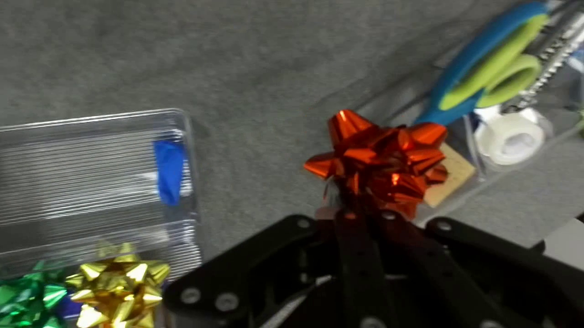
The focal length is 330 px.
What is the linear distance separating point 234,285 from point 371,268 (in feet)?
0.121

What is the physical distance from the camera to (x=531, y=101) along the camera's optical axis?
29.0 cm

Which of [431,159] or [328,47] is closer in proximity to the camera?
[431,159]

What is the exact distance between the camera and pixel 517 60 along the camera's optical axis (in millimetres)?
231

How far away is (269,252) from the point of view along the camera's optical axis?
103 millimetres

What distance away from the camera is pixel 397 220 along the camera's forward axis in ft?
0.409

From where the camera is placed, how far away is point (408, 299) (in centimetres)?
8.8

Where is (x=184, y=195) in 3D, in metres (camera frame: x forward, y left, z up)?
(0.291, 0.093, -0.026)

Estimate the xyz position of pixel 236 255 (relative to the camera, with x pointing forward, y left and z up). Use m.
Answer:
(0.101, 0.017, -0.027)

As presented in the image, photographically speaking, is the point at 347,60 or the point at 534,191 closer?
the point at 347,60

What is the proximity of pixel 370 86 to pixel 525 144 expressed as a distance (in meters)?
0.145

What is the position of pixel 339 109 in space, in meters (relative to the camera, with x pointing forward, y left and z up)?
(0.299, -0.042, 0.050)

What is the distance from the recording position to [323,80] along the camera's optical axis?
0.924ft

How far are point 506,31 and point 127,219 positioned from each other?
0.307 metres

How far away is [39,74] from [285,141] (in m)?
0.185

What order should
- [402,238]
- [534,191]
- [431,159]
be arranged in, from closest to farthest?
[402,238] → [431,159] → [534,191]

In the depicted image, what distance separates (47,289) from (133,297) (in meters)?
0.057

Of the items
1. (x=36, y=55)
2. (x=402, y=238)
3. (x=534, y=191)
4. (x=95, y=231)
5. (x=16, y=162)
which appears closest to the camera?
(x=402, y=238)

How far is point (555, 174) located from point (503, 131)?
0.205 metres

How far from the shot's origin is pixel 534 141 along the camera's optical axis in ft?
0.951

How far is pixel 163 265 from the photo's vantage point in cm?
25.9

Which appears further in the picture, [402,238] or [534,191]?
[534,191]

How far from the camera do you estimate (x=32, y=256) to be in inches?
9.76
